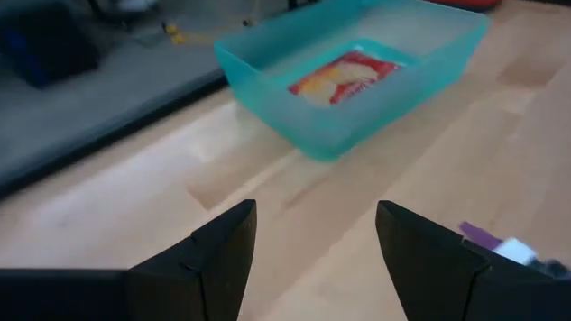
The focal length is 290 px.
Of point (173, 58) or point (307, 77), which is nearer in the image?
point (307, 77)

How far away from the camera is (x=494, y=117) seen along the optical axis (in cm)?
30.2

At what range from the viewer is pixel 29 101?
2083mm

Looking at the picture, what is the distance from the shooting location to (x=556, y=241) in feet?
0.667

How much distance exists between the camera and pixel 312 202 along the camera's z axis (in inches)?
9.53

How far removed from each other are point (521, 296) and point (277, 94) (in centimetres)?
22.5

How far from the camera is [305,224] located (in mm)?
228

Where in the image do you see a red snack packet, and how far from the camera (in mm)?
(345,77), 349 mm

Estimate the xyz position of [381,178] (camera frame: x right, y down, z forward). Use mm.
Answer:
(84, 16, 255)

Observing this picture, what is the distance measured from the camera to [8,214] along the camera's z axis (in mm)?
253

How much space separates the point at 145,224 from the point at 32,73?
2.639m

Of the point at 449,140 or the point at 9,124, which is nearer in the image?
the point at 449,140

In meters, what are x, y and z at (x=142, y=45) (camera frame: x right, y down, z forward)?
(-1.302, -1.044, 2.654)

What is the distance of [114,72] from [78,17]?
48.2 centimetres

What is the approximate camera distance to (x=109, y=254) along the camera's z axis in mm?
219

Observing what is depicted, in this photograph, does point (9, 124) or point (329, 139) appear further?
point (9, 124)

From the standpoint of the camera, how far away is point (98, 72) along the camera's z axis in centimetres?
233.5

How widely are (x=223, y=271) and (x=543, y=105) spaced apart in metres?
0.390
